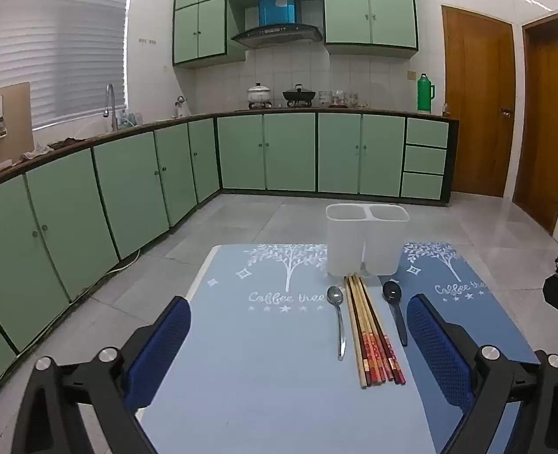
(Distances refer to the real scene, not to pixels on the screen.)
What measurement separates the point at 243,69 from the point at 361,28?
4.351 feet

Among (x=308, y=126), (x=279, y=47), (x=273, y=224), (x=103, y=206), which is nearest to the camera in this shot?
(x=103, y=206)

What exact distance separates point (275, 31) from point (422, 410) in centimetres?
249.1

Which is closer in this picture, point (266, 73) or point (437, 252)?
point (437, 252)

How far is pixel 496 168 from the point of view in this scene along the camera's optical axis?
83.90 inches

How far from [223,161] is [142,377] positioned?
98.47 inches

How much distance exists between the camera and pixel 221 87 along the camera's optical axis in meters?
2.62

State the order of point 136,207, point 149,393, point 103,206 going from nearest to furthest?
point 149,393 → point 103,206 → point 136,207

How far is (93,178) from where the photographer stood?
114.6cm

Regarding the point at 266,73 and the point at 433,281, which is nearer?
the point at 433,281

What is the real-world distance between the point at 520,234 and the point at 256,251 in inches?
84.45

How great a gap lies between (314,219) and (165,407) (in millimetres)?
1739

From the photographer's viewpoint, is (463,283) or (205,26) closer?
(463,283)

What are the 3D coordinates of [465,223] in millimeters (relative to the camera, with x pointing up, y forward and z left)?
(20, 1733, -1447)

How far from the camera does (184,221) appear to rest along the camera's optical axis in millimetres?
2024

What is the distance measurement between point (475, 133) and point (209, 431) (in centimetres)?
300.5

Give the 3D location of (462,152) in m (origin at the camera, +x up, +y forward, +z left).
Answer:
(0.760, 2.201, -1.865)

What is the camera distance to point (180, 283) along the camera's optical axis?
4.307 feet

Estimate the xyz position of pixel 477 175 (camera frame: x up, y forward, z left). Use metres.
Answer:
(0.538, 2.238, -2.098)

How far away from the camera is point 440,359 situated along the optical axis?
0.239 feet

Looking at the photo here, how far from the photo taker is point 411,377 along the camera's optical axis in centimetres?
27.9

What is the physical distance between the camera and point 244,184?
247.7cm

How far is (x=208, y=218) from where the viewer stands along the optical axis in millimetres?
2060
